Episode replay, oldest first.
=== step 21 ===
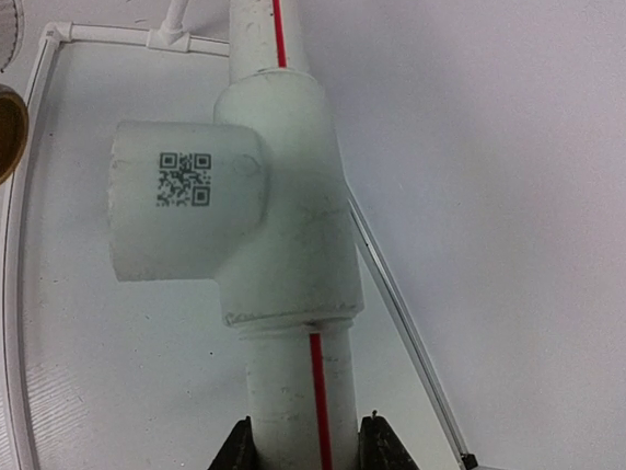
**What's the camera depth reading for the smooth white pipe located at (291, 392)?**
Somewhere near 7.3 cm.

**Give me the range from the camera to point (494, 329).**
It's 48.5 cm away.

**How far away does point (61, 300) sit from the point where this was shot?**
Close to 37.0 cm.

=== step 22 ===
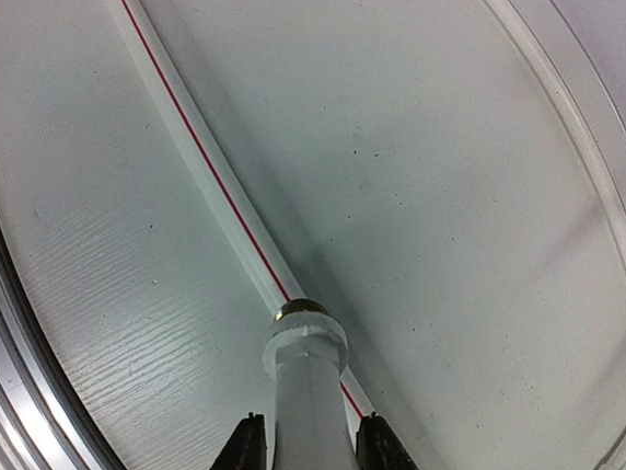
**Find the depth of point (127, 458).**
Its depth is about 22.3 cm.

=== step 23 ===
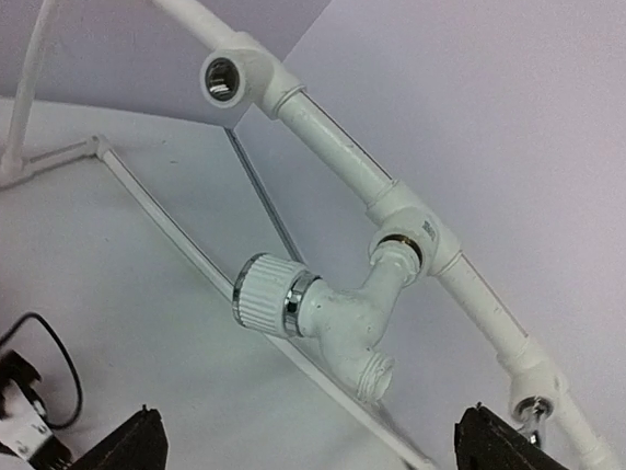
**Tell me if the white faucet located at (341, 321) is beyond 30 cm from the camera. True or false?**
False.

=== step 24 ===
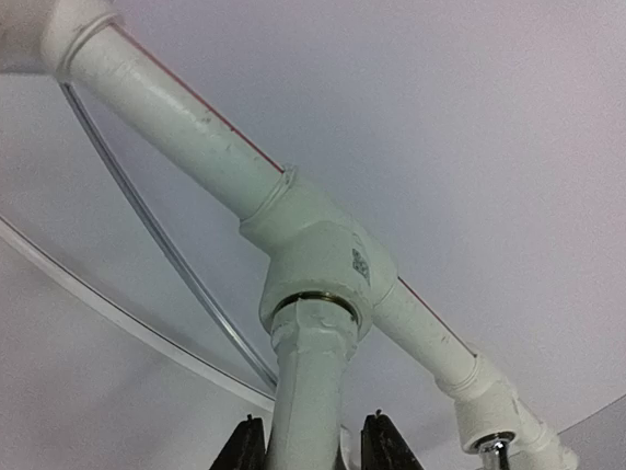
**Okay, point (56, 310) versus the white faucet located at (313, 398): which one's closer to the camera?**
The white faucet located at (313, 398) sits closer.

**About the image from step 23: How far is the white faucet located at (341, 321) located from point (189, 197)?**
Roughly 62.2 cm.

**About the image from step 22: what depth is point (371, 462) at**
The depth is 7.1 cm.

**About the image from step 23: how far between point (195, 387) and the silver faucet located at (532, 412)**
Approximately 42.5 cm.

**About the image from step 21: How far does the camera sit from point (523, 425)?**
I'd say 47.4 cm.

